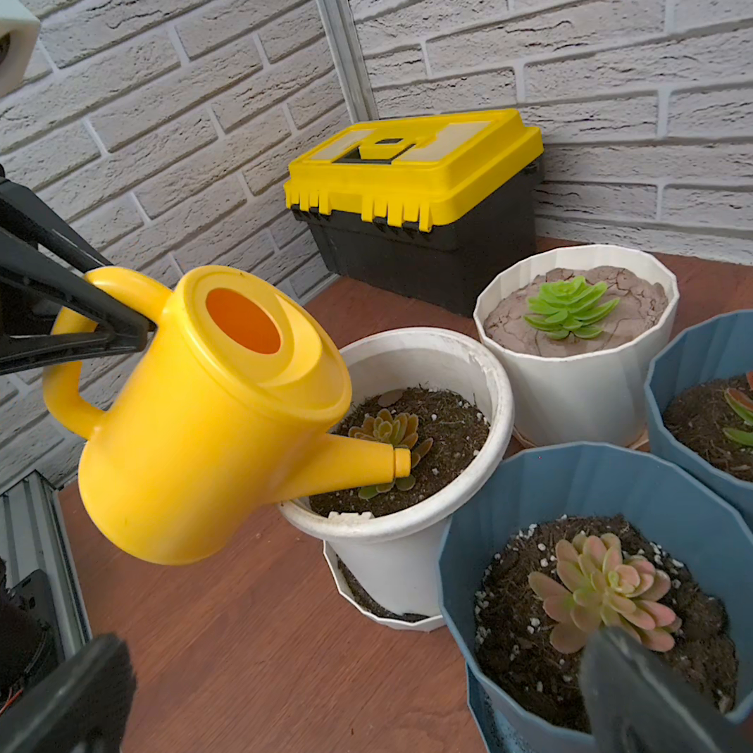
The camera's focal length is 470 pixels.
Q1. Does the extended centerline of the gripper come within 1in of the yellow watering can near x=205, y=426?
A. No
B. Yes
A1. A.

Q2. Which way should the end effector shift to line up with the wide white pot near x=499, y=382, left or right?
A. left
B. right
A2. B.

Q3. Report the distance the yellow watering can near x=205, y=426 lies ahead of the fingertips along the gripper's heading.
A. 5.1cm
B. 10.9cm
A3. B.

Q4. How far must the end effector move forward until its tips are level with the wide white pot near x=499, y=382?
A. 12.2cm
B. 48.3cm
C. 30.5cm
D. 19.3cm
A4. D.

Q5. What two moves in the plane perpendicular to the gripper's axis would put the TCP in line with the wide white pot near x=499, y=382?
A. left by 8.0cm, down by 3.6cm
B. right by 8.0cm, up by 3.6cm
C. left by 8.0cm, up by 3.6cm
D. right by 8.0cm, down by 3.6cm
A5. D.

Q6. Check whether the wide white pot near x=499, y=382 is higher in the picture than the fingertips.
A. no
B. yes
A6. B.

